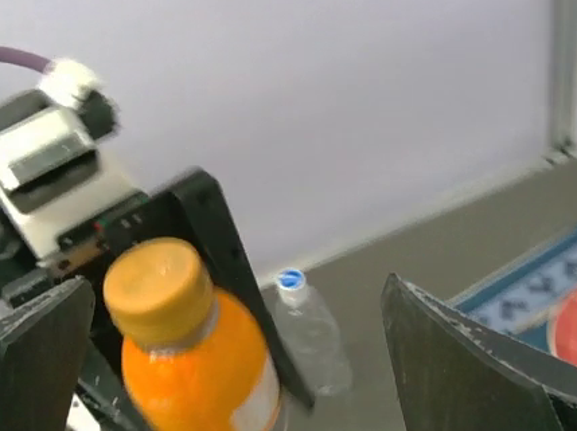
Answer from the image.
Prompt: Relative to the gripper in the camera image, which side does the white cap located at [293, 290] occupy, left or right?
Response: Right

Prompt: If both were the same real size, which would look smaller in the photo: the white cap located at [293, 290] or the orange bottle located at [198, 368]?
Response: The white cap

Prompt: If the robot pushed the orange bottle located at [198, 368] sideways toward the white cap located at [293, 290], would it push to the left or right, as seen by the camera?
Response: Right

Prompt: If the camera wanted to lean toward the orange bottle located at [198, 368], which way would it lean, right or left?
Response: Left

